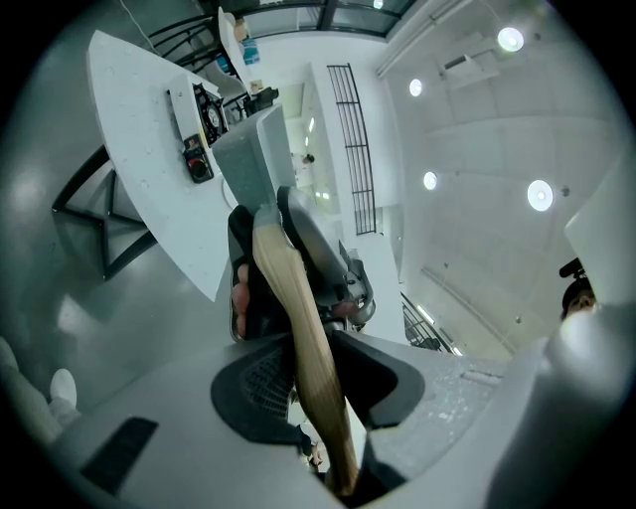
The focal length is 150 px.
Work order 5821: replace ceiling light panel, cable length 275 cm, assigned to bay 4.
Query: What distance is the point @ (297, 338) from the camera at, in m?
Result: 0.088
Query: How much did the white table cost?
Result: The photo can't show that.
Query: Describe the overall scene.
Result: A wide, round-edged view shows a bright indoor room with white walls, round ceiling lights and a grey floor. Dark gripper jaws are around a long tan object in the middle, next to a pale box-like shape. A white table with dark legs holds some small equipment, and part of a person's head shows at the right edge.
Query: Along the viewing direction, how far away is the surface at (252, 267), in m?
Result: 0.115
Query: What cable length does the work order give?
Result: 275 cm
Query: Range to the surface at (194, 242), in m?
Result: 0.374
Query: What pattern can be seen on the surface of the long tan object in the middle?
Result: It has fine streaks or lines running along its length.
Query: The surface at (277, 354) is it farther from camera than the surface at (259, 323)? (Y/N)
Result: N
